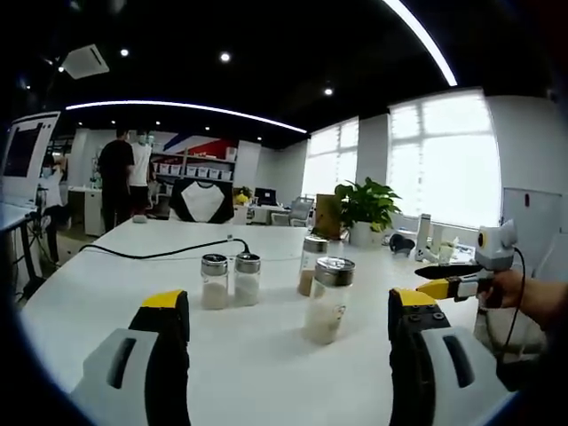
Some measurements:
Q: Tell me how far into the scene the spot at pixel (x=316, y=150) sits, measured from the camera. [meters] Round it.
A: about 4.0 metres
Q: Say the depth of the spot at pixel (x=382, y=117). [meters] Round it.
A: about 2.4 metres
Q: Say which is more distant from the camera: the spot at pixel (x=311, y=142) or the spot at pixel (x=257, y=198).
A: the spot at pixel (x=311, y=142)
